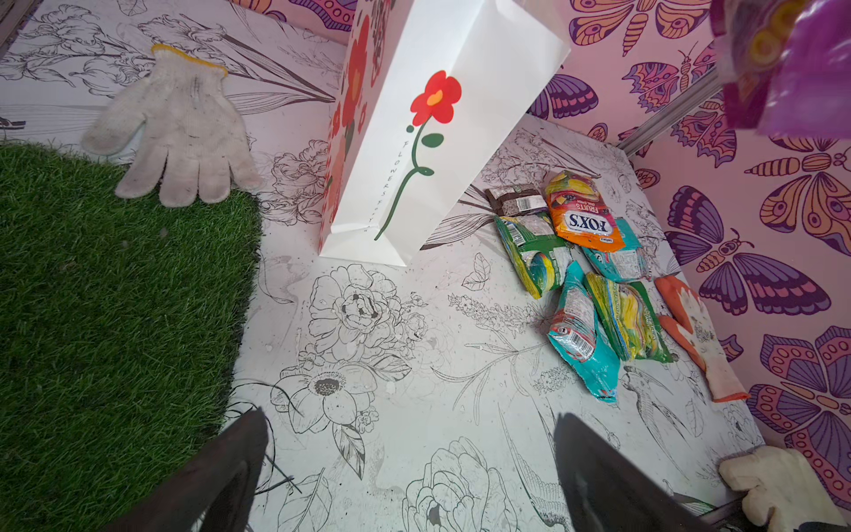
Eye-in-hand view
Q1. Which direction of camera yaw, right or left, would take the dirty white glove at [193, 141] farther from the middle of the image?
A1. right

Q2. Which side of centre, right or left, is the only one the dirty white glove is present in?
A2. left

